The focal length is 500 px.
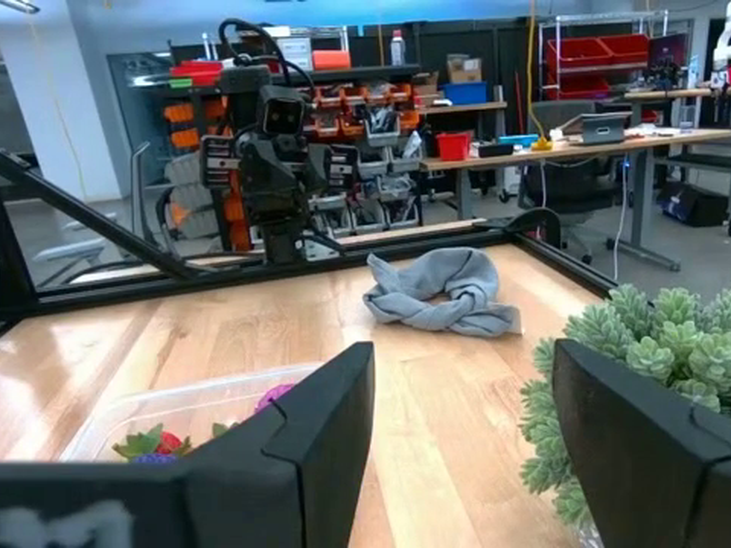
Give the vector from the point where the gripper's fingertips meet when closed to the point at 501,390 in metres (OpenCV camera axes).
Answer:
(0.094, 0.079, 0.300)

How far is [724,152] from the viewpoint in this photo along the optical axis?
347.0 cm

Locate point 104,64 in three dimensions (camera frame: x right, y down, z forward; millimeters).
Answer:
(-2410, -1948, 4832)

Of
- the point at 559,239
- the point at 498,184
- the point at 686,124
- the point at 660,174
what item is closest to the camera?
the point at 559,239

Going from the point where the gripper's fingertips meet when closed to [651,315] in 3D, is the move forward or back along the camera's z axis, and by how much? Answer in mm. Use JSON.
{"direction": "forward", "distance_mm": 119}

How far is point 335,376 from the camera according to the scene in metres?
0.09

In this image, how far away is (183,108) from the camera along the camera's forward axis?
2.73 meters

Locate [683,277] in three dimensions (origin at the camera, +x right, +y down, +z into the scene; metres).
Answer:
(1.801, 0.021, 2.616)

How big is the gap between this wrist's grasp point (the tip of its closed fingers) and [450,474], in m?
0.25

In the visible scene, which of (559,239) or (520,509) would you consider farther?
(559,239)

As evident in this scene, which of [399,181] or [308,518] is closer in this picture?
[308,518]

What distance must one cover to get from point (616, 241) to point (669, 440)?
3.53m

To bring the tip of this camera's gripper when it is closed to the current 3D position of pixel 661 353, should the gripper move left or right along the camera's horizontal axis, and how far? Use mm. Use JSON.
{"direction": "right", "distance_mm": 100}

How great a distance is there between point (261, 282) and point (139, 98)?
488.6cm

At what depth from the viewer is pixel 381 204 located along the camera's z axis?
246.9 cm

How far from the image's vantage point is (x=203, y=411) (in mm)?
435

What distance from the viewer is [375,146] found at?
2.33m

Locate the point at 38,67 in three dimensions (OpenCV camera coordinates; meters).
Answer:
(-2.929, -1.864, 4.751)

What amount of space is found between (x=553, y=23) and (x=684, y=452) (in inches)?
187.72

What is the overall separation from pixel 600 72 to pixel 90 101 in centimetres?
461.7

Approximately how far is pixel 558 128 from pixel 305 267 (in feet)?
8.00

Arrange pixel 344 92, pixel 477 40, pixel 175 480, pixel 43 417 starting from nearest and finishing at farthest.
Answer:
1. pixel 175 480
2. pixel 43 417
3. pixel 344 92
4. pixel 477 40

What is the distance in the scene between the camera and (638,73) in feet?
13.04

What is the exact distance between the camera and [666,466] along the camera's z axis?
0.06 meters

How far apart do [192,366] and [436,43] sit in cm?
434.3

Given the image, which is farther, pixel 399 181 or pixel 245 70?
pixel 399 181

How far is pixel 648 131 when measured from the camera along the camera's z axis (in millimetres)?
2762
